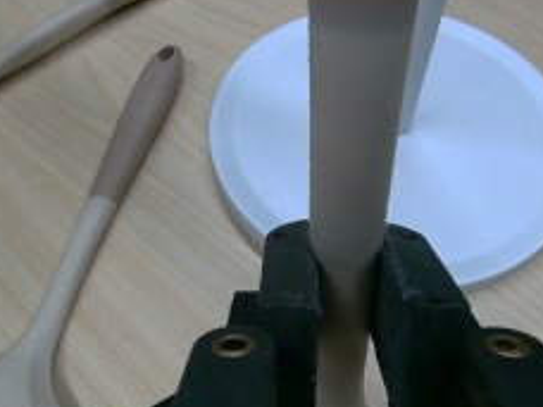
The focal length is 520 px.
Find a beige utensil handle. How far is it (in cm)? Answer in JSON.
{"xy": [155, 89], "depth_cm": 30.0}
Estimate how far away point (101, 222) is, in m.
0.261
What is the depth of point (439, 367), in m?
0.075
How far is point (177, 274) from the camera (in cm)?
25.5
